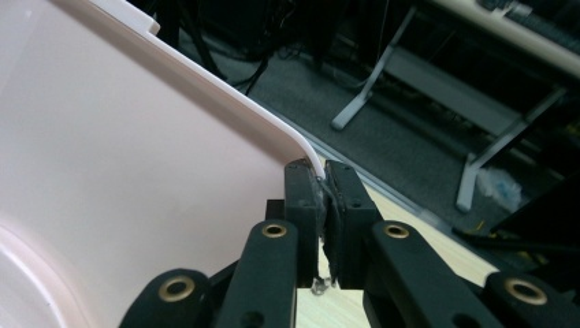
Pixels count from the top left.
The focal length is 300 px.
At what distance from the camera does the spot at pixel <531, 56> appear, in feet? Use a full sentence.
The spot at pixel <531, 56> has a depth from the camera of 3.8 feet.

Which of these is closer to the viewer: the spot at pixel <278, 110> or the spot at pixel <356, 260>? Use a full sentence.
Measured from the camera, the closer of the spot at pixel <278, 110> and the spot at pixel <356, 260> is the spot at pixel <356, 260>.

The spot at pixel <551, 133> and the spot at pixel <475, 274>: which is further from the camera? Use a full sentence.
Comparing the spot at pixel <475, 274> and the spot at pixel <551, 133>, the more distant object is the spot at pixel <551, 133>.

